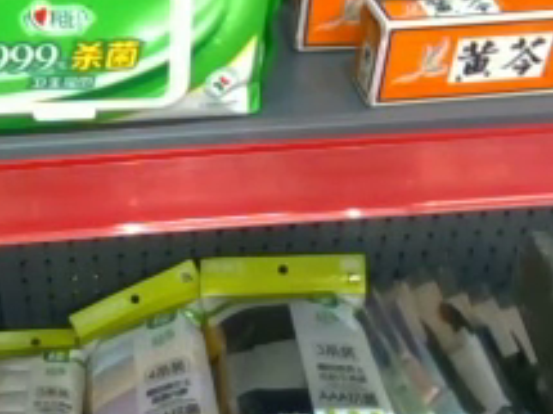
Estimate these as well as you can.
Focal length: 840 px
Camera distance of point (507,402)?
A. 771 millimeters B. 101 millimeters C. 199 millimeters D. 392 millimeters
A

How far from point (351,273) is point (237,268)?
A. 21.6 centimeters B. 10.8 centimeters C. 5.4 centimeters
B

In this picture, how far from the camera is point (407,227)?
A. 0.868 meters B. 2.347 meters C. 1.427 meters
A

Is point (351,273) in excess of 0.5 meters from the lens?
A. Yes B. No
A

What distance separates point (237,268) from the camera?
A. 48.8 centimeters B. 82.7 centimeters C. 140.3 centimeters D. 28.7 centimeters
B

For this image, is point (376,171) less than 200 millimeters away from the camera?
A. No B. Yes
A

